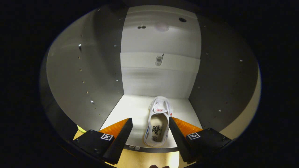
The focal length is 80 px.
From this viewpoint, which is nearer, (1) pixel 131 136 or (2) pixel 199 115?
(1) pixel 131 136

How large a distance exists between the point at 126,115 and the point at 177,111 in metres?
0.181

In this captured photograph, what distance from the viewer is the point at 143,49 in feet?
0.871

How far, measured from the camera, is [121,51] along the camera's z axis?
0.269 metres

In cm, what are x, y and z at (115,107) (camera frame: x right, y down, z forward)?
(-13.5, 8.8, 26.0)

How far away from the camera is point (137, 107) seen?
274 mm

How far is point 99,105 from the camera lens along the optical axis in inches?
7.29

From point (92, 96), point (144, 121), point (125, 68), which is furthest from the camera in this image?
point (125, 68)

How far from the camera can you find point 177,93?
0.347m

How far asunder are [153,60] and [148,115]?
23.6 centimetres

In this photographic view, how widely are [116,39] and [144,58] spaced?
147 millimetres

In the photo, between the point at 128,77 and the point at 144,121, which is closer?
the point at 144,121

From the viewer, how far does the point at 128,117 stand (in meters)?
0.224

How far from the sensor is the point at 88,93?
5.53 inches

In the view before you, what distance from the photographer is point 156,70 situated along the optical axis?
0.305 metres

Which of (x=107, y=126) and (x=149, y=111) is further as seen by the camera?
(x=149, y=111)

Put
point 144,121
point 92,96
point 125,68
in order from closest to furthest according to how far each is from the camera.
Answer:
point 92,96
point 144,121
point 125,68

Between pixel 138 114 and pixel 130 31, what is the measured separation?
372 millimetres

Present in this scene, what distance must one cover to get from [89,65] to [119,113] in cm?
19.7

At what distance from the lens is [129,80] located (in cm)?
33.1

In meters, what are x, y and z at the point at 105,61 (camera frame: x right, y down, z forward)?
(-0.140, -0.089, 0.194)

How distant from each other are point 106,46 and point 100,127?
291 millimetres

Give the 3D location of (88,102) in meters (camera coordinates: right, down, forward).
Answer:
(-0.155, 0.045, 0.139)
